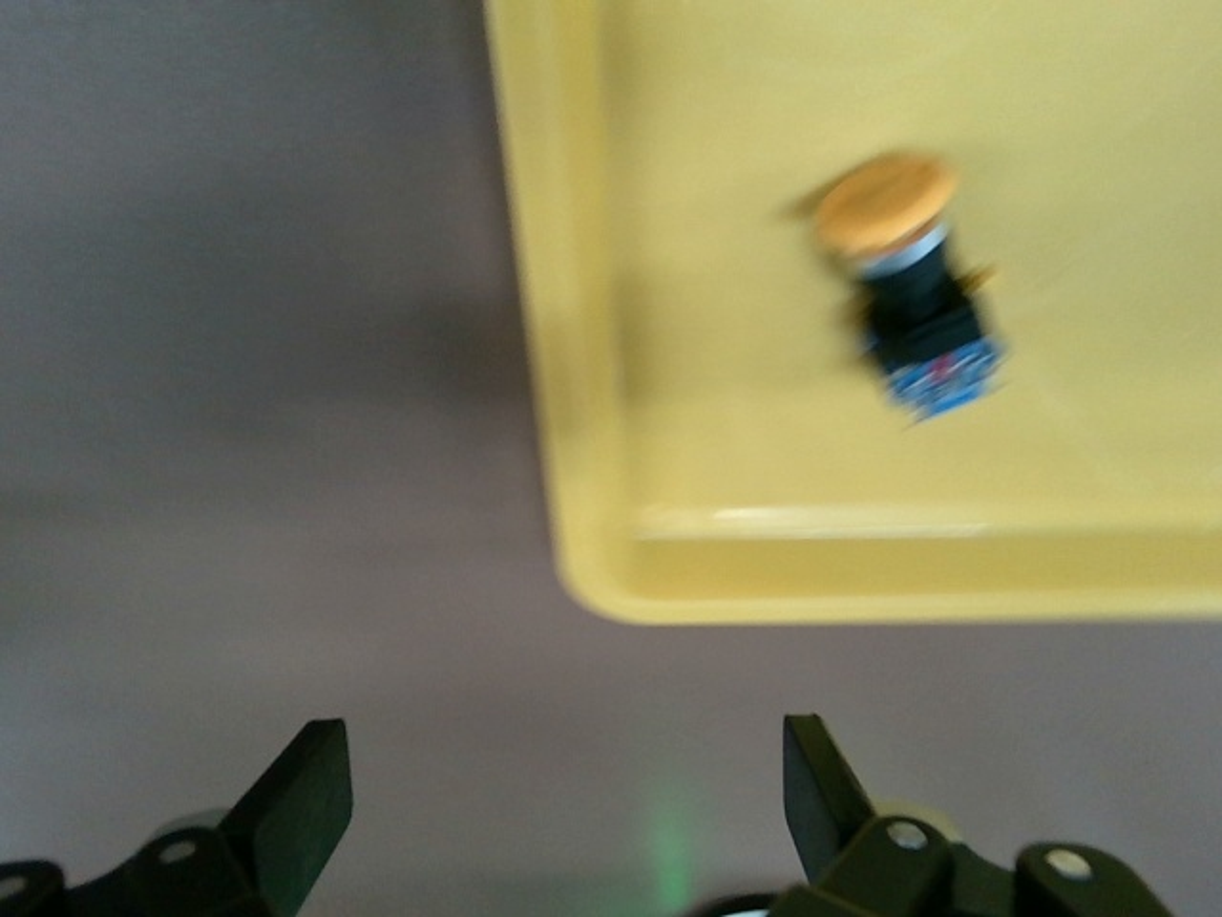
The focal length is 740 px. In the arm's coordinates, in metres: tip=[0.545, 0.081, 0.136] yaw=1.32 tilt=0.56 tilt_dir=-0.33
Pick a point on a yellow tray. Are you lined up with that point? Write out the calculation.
Yellow tray: pixel (739, 478)
Spot straight below the gripper: (596, 413)
Offset right in the image ≈ 0.055 m
Offset up in the image ≈ -0.040 m
Image right, in the arm's axes = (cos(yaw), sin(yaw)) = (cos(1.32), sin(1.32)) = (0.248, 0.969)
Image up, in the arm's axes = (-sin(yaw), cos(yaw)) = (-0.969, 0.248)
Move = offset right × image right + offset up × image up = 0.055 × (0.248, 0.969) + (-0.040) × (-0.969, 0.248) = (0.052, 0.043) m
Target = tip + move = (0.545, 0.081) + (0.052, 0.043) = (0.597, 0.124) m
Distance to move = √(0.052² + 0.043²) = 0.067 m
Lined up (within 0.02 m)? 0.067 ≥ 0.02, so no
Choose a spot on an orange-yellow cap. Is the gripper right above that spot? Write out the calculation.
Orange-yellow cap: pixel (892, 195)
Spot straight below the gripper: (596, 413)
Offset right in the image ≈ 0.084 m
Offset up in the image ≈ 0.079 m
Image right, in the arm's axes = (cos(yaw), sin(yaw)) = (cos(1.32), sin(1.32)) = (0.248, 0.969)
Image up, in the arm's axes = (-sin(yaw), cos(yaw)) = (-0.969, 0.248)
Move = offset right × image right + offset up × image up = 0.084 × (0.248, 0.969) + 0.079 × (-0.969, 0.248) = (-0.056, 0.101) m
Target = tip + move = (0.545, 0.081) + (-0.056, 0.101) = (0.489, 0.182) m
Distance to move = √((-0.056)² + 0.101²) = 0.115 m
Lined up (within 0.02 m)? 0.115 ≥ 0.02, so no
